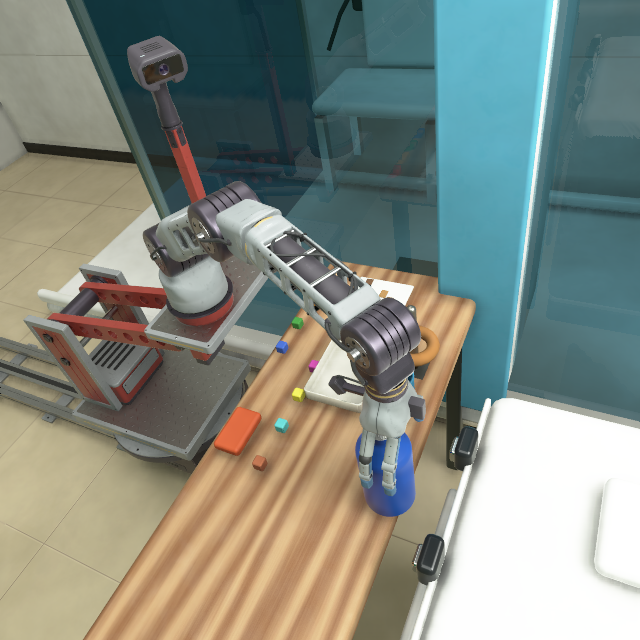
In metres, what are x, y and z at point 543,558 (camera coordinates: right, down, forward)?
(0.321, 0.343, 0.799)

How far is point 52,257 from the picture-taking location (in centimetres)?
316.7

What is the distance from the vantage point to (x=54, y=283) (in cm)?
298.0

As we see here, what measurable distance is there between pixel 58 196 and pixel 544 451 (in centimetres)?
363.3

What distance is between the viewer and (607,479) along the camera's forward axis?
2.842ft

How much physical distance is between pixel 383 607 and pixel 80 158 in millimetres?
3723

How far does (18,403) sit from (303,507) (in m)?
1.875

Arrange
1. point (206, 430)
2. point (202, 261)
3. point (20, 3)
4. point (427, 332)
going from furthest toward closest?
point (20, 3) → point (206, 430) → point (202, 261) → point (427, 332)

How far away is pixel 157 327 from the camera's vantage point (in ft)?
4.671

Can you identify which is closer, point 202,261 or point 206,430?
point 202,261

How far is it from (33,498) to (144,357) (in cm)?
69.5

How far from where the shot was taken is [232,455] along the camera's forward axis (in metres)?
1.092

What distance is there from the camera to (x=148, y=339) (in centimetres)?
153.0

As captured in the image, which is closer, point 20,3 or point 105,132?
point 20,3

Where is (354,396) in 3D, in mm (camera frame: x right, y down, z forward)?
(71, 157, 1143)

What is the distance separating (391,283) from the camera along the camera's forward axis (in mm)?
1363

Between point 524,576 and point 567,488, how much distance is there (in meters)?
0.160

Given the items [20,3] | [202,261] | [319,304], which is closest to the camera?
[319,304]

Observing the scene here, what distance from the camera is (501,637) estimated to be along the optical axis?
738 millimetres

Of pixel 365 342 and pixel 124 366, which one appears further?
pixel 124 366

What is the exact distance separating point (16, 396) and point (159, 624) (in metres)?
1.807

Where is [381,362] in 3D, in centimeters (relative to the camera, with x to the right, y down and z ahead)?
(7.3, 5.0, 65.9)

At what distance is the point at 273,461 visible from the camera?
106.8 centimetres
